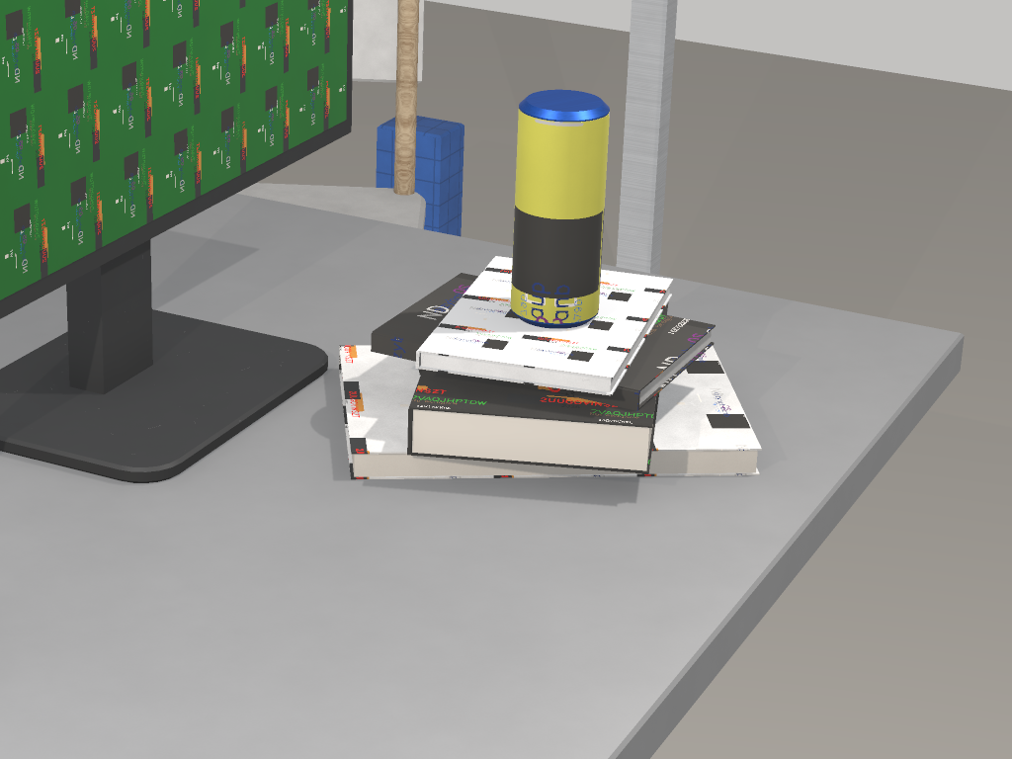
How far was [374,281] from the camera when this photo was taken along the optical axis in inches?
68.52

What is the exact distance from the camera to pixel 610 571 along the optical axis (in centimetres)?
134.4

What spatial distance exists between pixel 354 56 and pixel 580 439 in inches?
75.86

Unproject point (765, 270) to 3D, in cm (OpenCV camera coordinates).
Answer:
(46.5, -19.6, 445.7)

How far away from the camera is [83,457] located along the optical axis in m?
1.431

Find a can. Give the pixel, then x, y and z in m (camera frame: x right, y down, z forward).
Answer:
[559, 208], at (0.031, -0.100, 1.443)

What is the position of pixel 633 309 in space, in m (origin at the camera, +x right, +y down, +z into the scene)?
(0.078, -0.042, 1.510)

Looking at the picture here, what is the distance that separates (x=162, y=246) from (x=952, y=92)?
4.021m

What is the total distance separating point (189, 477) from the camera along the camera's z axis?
143.3cm

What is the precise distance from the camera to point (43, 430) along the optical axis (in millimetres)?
1463

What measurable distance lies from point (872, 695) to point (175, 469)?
1.789 meters

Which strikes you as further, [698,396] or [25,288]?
[698,396]

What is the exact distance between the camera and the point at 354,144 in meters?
5.049

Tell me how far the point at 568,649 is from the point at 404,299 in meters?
0.496

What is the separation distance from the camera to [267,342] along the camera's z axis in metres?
1.602

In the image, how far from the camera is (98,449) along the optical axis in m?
1.441

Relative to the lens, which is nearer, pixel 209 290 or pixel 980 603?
pixel 209 290

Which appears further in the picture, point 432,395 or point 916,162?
point 916,162
